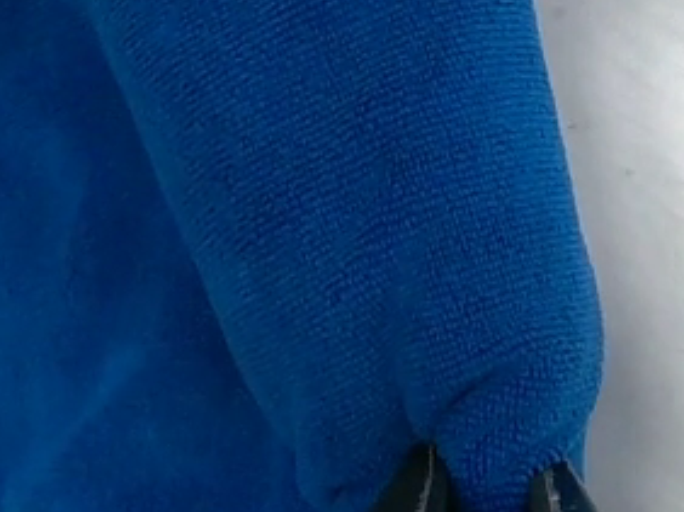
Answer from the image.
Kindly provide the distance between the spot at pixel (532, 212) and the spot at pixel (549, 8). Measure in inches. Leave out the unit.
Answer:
2
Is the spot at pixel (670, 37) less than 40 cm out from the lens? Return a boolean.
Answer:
true
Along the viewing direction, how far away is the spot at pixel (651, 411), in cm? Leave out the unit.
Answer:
17
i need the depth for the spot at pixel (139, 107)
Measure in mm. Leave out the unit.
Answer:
157
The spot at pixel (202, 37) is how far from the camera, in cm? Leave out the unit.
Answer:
15
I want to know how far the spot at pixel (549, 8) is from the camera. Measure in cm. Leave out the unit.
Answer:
18
